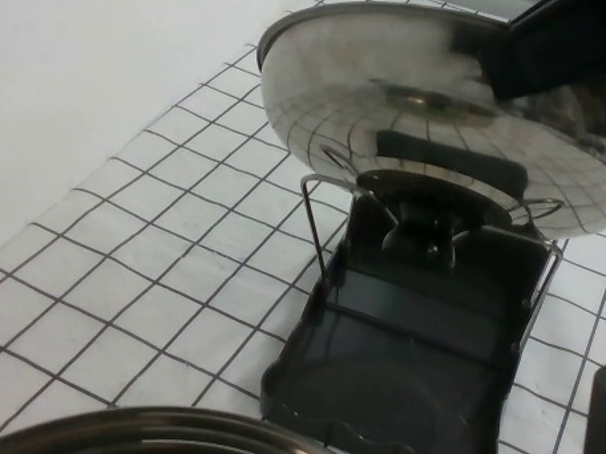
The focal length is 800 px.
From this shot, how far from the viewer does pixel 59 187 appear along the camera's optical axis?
65.8 centimetres

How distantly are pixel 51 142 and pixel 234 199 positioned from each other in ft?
0.530

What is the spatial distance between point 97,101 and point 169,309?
0.190 meters

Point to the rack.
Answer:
(396, 357)

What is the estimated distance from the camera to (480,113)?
359 mm

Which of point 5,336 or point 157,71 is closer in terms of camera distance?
point 5,336

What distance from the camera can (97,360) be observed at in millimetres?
553

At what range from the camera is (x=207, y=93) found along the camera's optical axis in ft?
2.811

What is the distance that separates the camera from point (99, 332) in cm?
57.4

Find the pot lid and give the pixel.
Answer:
(449, 118)

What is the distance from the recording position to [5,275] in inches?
24.11

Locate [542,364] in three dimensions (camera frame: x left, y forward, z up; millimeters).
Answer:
(-168, 558, -96)

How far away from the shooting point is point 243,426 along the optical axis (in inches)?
13.25

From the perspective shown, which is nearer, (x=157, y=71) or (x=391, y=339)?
(x=391, y=339)

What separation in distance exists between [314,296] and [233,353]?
7.2cm

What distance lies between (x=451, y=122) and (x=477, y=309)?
10.45 inches

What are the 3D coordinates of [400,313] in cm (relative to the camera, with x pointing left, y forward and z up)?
(-7.2, 59.3, -6.5)

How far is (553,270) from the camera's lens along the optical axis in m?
0.637
